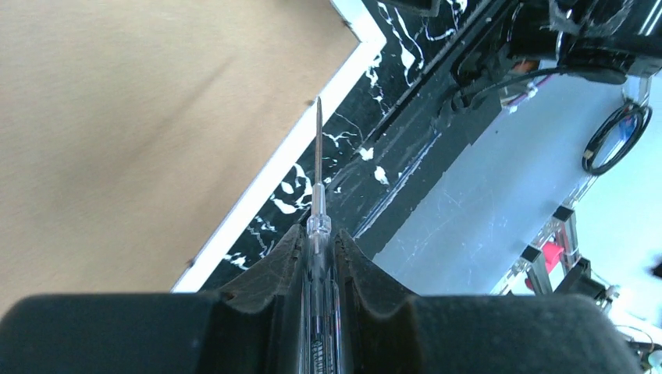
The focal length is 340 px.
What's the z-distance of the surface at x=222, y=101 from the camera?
22.1 centimeters
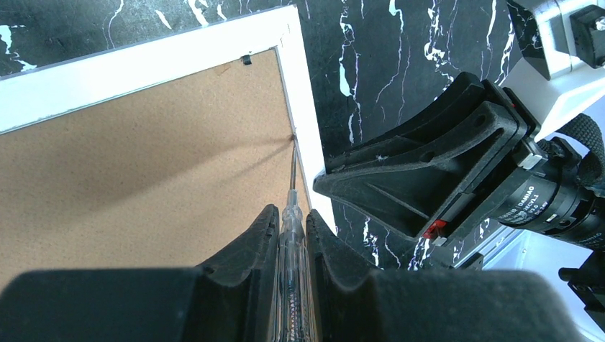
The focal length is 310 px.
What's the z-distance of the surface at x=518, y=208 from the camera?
19.2 centimeters
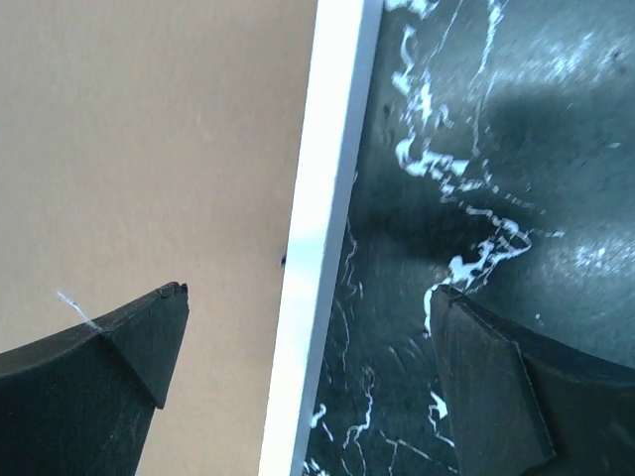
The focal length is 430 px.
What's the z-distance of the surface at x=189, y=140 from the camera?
21.0 centimeters
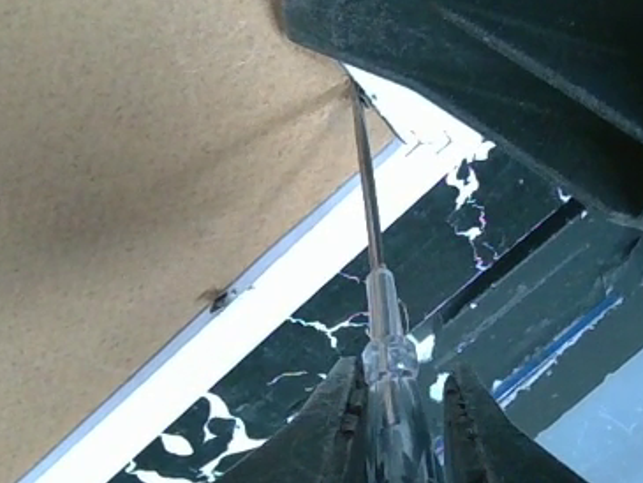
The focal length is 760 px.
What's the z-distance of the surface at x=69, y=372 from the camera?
19.0 centimeters
